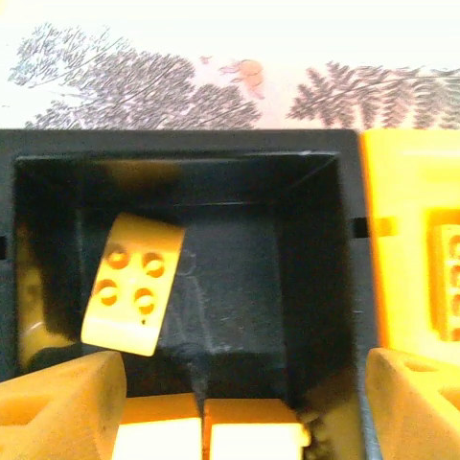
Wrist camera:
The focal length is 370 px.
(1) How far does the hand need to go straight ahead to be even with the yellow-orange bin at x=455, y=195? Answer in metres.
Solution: 0.133 m more.
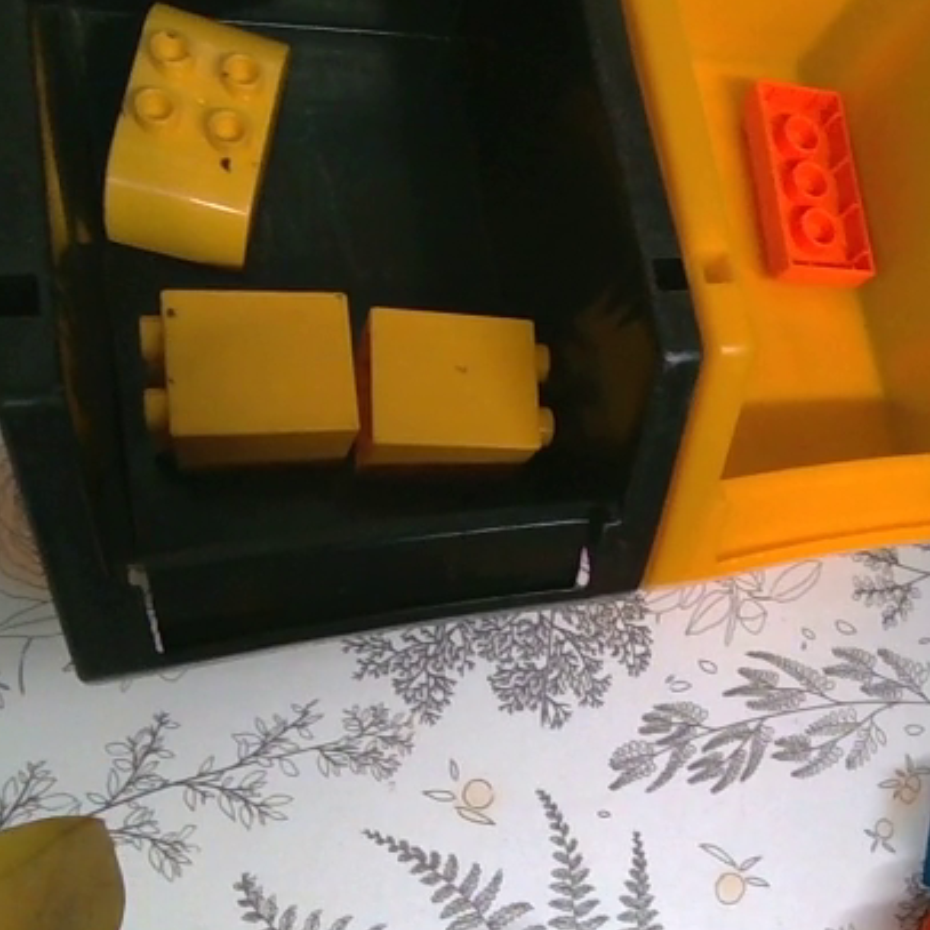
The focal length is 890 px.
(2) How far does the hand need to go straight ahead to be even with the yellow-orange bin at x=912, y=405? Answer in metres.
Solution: 0.190 m more.
